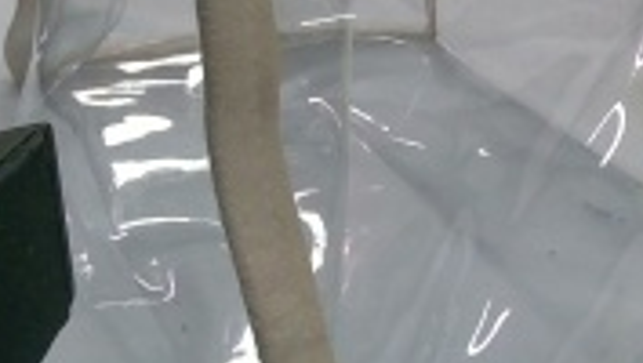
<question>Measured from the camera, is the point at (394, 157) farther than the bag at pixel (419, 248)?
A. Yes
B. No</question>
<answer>A</answer>
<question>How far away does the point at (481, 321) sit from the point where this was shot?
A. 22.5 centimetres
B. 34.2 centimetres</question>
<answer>A</answer>
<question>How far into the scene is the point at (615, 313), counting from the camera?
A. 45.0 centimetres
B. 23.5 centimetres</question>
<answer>B</answer>
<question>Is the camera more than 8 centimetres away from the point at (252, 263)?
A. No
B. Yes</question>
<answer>B</answer>
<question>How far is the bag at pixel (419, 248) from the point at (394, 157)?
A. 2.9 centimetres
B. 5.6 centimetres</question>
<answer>B</answer>
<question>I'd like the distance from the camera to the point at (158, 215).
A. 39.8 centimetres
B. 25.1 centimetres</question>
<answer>B</answer>
